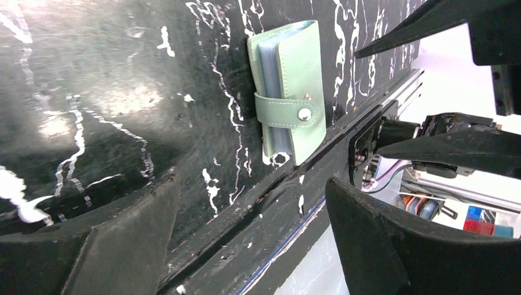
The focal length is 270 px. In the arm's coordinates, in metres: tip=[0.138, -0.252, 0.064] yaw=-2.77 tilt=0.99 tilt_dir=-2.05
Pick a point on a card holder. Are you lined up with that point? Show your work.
Card holder: at (298, 80)
Where the gripper would land if lowered straight down: (193, 160)
Error right in the picture ~ 0.077 m
Error up in the picture ~ 0.053 m
Picture right, in the arm's axes = (cos(yaw), sin(yaw)) = (cos(-2.77), sin(-2.77)) = (-0.932, -0.363)
Picture up, in the arm's axes = (-sin(yaw), cos(yaw)) = (0.363, -0.932)
Move = error right * picture right + error up * picture up = 0.077 * (-0.932, -0.363) + 0.053 * (0.363, -0.932) = (-0.053, -0.077) m
Target = tip + move = (0.138, -0.252) + (-0.053, -0.077) = (0.085, -0.329) m
Length of the move = sqrt((-0.053)**2 + (-0.077)**2) = 0.093 m
Lined up (within 0.02 m)? 0.093 >= 0.02, so no
